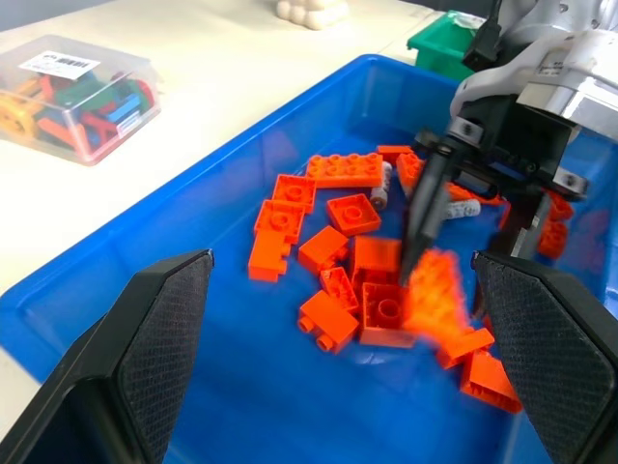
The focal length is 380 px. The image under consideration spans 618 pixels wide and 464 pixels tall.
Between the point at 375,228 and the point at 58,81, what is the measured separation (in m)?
0.291

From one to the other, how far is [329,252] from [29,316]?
0.158 metres

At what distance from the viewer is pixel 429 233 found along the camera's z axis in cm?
17.3

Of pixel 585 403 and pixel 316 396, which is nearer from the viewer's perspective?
pixel 585 403

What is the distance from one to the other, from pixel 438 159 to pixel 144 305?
0.158 metres

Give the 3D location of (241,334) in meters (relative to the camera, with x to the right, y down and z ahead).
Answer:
(-0.039, 0.057, 0.214)

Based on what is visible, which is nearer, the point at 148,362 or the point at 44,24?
the point at 148,362

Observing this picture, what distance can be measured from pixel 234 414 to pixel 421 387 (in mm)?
98

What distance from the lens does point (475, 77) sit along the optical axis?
0.181 meters

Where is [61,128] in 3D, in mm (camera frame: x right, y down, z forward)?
(-199, -85, 299)

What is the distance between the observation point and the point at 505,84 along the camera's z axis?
0.536 ft

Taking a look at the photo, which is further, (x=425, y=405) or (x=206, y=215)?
(x=206, y=215)

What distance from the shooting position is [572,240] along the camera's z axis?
0.856ft

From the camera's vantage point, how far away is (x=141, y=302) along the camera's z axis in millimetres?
68

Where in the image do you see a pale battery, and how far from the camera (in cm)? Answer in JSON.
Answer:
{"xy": [383, 185], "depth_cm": 29.4}

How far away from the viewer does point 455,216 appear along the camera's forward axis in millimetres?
280

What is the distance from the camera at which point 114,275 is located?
0.195 m

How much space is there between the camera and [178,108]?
0.386 meters
